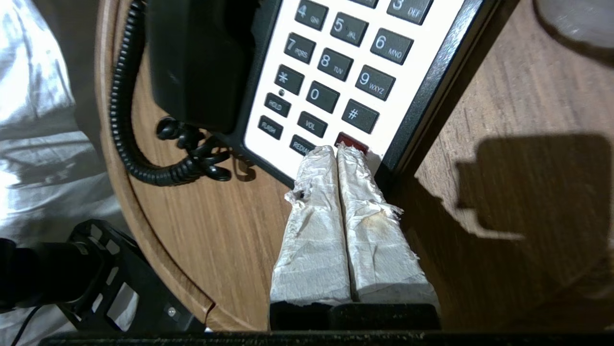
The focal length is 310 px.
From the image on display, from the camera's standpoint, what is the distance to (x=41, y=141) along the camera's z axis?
0.432 m

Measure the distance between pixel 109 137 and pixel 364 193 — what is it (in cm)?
28.1

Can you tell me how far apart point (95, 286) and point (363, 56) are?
1.763 feet

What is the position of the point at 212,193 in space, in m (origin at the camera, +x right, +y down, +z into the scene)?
(-0.073, 0.015, 0.236)

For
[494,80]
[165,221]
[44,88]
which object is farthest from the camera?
[44,88]

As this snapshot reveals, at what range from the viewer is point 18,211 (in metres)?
0.479

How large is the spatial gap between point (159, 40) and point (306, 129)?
3.20 inches

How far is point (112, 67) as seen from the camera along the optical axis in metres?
0.283

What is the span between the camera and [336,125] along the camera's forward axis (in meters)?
0.143

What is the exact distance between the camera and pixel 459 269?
157mm

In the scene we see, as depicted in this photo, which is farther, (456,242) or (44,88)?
(44,88)

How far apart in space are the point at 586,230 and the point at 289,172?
13.7cm

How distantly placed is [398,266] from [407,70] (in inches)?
3.18

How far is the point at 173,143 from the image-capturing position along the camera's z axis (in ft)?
0.825

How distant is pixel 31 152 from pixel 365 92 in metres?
0.509

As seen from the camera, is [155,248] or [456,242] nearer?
[456,242]

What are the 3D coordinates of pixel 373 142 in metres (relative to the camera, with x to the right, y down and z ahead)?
(0.029, -0.014, 0.135)

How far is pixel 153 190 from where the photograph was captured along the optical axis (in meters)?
0.270

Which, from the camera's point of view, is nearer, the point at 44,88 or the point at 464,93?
the point at 464,93

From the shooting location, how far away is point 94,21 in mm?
422

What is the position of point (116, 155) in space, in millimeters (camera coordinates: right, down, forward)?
(-178, -16, 286)

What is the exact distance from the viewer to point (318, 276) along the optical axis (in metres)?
0.073

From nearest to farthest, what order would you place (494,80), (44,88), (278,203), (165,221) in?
(494,80) < (278,203) < (165,221) < (44,88)
